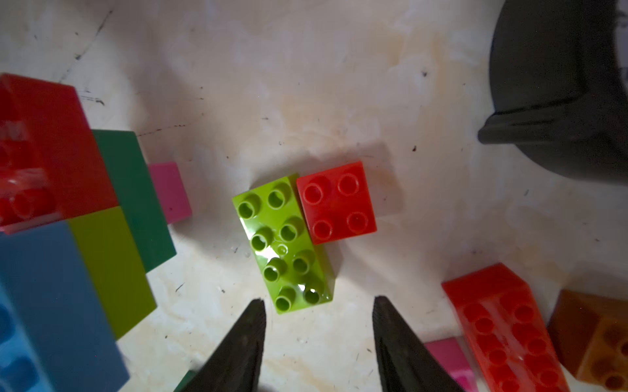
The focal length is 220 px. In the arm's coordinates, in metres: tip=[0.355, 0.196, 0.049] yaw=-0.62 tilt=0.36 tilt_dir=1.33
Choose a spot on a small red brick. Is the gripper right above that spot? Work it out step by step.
Small red brick: at (337, 202)
Spot straight below the gripper: (320, 299)
Error right in the picture ≈ 0.007 m
Error up in the picture ≈ 0.045 m
Picture right, in the arm's axes = (cos(yaw), sin(yaw)) = (cos(-0.62), sin(-0.62)) = (0.814, -0.581)
Picture up, in the arm's axes = (-sin(yaw), cos(yaw)) = (0.581, 0.814)
Move = error right × picture right + error up × picture up = 0.007 × (0.814, -0.581) + 0.045 × (0.581, 0.814) = (0.032, 0.033) m
New position = tip + move = (0.355, 0.196) + (0.032, 0.033) = (0.387, 0.229) m
Distance to move = √(0.032² + 0.033²) = 0.046 m
Lined up (within 0.02 m)? 0.046 ≥ 0.02, so no
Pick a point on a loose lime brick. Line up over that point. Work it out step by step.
Loose lime brick: at (286, 243)
Spot straight below the gripper: (320, 299)
Error right in the picture ≈ -0.017 m
Error up in the picture ≈ 0.024 m
Picture right, in the arm's axes = (cos(yaw), sin(yaw)) = (cos(-0.62), sin(-0.62)) = (0.814, -0.581)
Picture up, in the arm's axes = (-sin(yaw), cos(yaw)) = (0.581, 0.814)
Move = error right × picture right + error up × picture up = -0.017 × (0.814, -0.581) + 0.024 × (0.581, 0.814) = (0.000, 0.029) m
New position = tip + move = (0.355, 0.196) + (0.000, 0.029) = (0.355, 0.225) m
Distance to move = √(0.000² + 0.029²) = 0.029 m
Lined up already (within 0.02 m)? 0.029 ≥ 0.02, so no
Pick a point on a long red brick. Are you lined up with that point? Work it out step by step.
Long red brick: at (510, 328)
Spot straight below the gripper: (320, 299)
Error right in the picture ≈ 0.086 m
Error up in the picture ≈ -0.006 m
Picture right, in the arm's axes = (cos(yaw), sin(yaw)) = (cos(-0.62), sin(-0.62)) = (0.814, -0.581)
Picture up, in the arm's axes = (-sin(yaw), cos(yaw)) = (0.581, 0.814)
Move = error right × picture right + error up × picture up = 0.086 × (0.814, -0.581) + (-0.006) × (0.581, 0.814) = (0.067, -0.055) m
New position = tip + move = (0.355, 0.196) + (0.067, -0.055) = (0.422, 0.141) m
Distance to move = √(0.067² + (-0.055)²) = 0.087 m
Lined up (within 0.02 m)? 0.087 ≥ 0.02, so no
